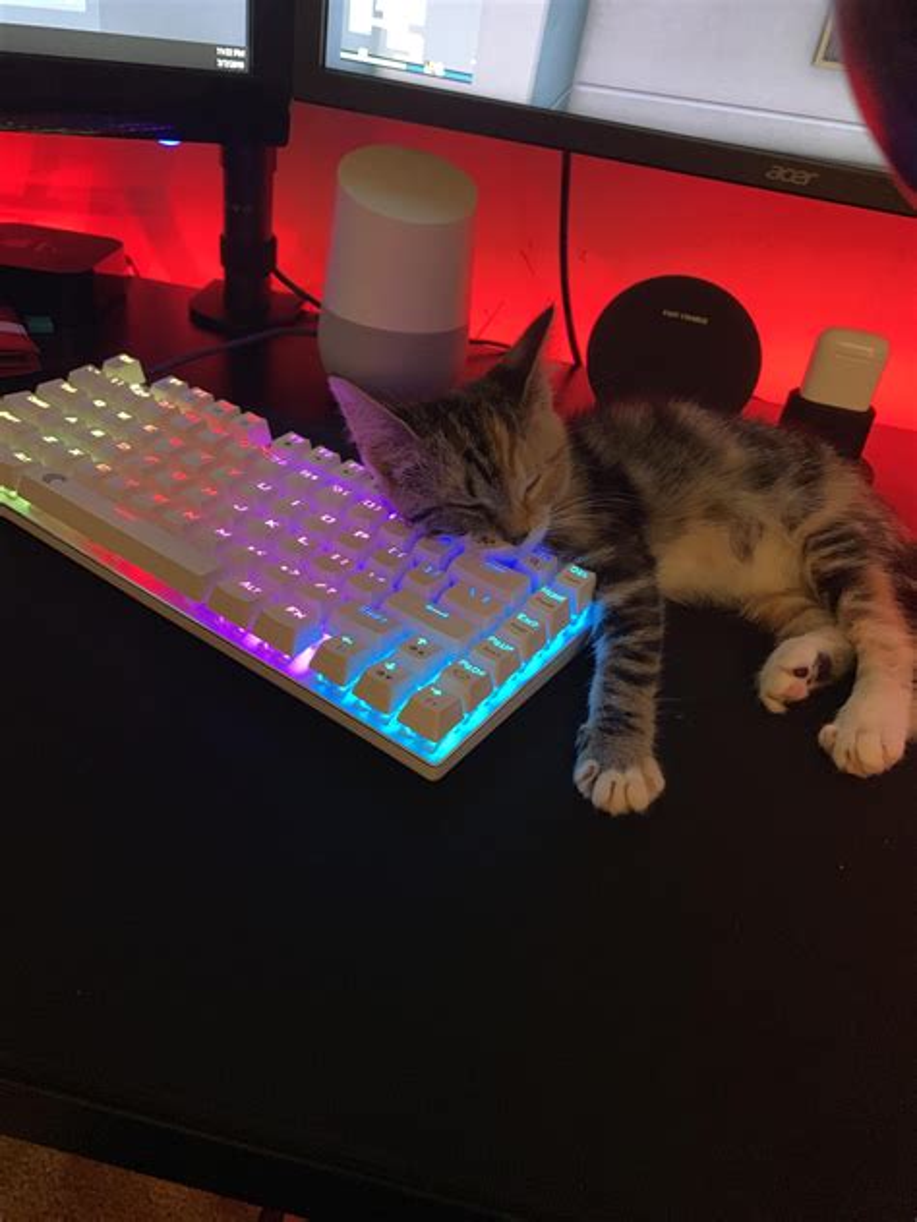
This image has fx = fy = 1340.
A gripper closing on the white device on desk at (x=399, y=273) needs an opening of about 7.8 cm.
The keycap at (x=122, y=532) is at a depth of 60.8 cm.
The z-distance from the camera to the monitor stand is 83.2 cm.
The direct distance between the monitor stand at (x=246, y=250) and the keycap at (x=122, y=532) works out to 29.4 cm.
